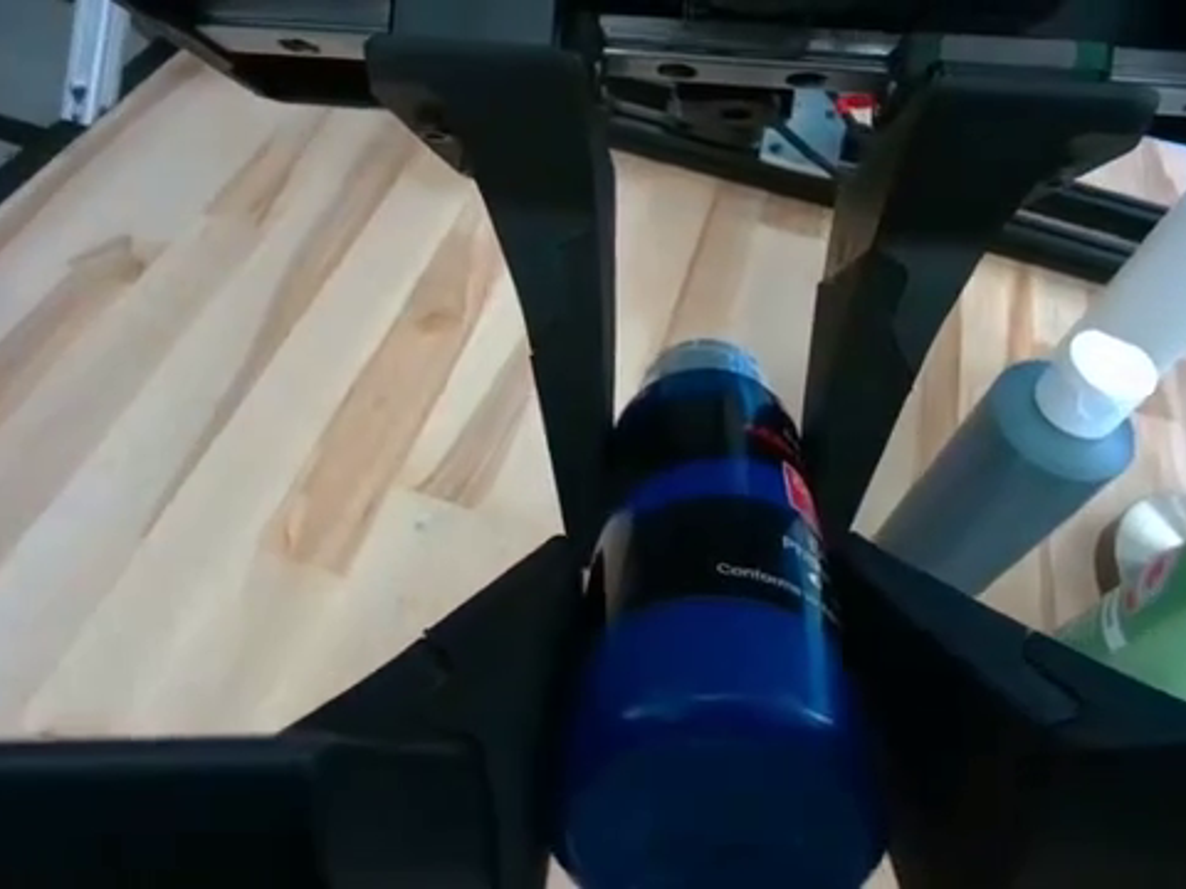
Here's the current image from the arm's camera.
If a depth map placed the white cap at (1098, 381) at the distance where the blue paint bottle at (720, 788) really is, would the mapped distance for the white cap at (1098, 381) be too high or too low?
=> too low
Viewed from the camera, which direction does the blue paint bottle at (720, 788) move if it trades places with the white cap at (1098, 381): right or left?
=> right
From the camera's view, does putting your hand on the left side of the white cap at (1098, 381) and pushing move the white cap at (1098, 381) toward the blue paint bottle at (720, 788)?
=> no
Which would a lidar pulse from the camera bounce back from sooner: the blue paint bottle at (720, 788) or the white cap at (1098, 381)?
=> the blue paint bottle
